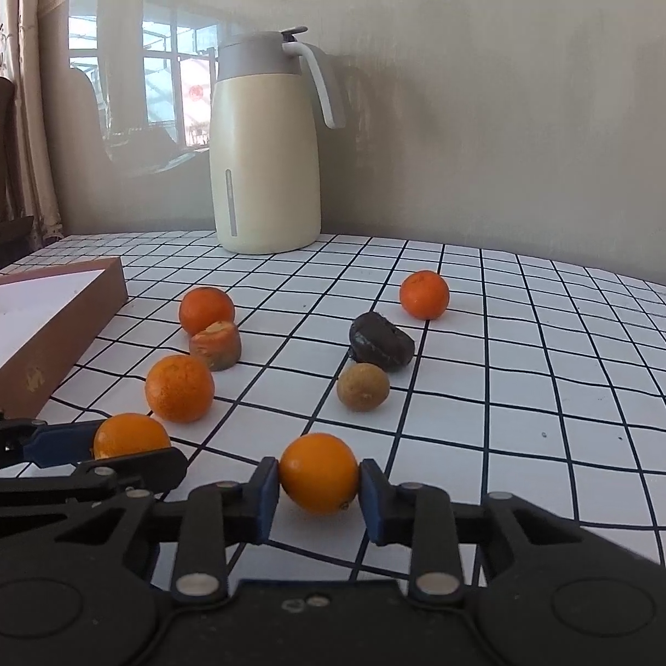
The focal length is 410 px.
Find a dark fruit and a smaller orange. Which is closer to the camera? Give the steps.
Dark fruit: pixel (382, 344), depth ≈ 23.9 cm
Smaller orange: pixel (424, 295), depth ≈ 29.7 cm
Compare the depths: 23.9 < 29.7
Closer to the camera: dark fruit
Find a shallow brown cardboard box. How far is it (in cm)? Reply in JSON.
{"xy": [23, 383], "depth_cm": 21.4}
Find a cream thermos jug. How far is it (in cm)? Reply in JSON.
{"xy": [263, 132], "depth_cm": 38.8}
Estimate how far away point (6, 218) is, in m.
0.626
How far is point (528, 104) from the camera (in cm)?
37.6
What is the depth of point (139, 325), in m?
0.331
